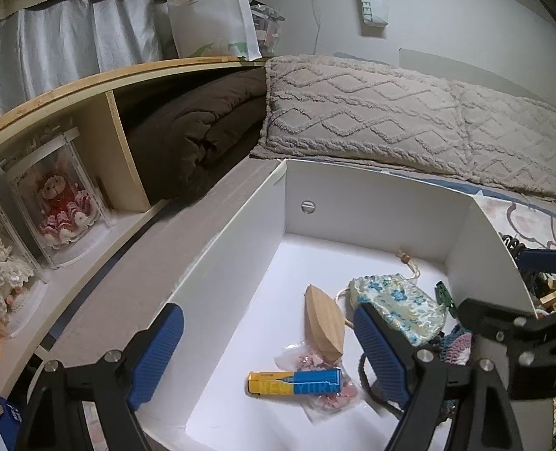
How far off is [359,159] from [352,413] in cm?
60.9

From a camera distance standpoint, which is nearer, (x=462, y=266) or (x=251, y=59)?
(x=462, y=266)

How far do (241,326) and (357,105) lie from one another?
2.115 feet

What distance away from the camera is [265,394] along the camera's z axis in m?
0.171

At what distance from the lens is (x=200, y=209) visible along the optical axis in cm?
46.2

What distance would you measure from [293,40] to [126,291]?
4.195ft

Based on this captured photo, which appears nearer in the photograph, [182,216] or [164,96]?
[182,216]

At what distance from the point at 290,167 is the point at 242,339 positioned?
0.215 meters

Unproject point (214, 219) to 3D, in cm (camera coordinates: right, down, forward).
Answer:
(-11.5, -1.1, 42.7)

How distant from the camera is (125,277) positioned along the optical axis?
32.0 cm

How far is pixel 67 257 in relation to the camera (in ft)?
1.035

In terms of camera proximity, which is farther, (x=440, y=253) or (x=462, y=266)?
(x=440, y=253)

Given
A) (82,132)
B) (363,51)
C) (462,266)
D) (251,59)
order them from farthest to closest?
(363,51), (251,59), (82,132), (462,266)

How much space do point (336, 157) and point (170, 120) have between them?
0.436 meters

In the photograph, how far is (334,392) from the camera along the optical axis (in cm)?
15.3

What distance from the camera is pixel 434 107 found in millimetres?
570

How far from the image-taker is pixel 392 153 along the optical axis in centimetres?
59.4

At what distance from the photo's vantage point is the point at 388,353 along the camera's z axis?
0.069 meters

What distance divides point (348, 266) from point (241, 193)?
28.8 centimetres

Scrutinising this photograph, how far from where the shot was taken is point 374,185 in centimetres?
28.5

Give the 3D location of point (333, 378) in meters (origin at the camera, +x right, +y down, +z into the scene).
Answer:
(0.045, 0.118, 0.157)

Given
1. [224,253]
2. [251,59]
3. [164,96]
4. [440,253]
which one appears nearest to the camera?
[224,253]

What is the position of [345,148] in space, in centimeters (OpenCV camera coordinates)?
(18.4, -21.3, 62.0)
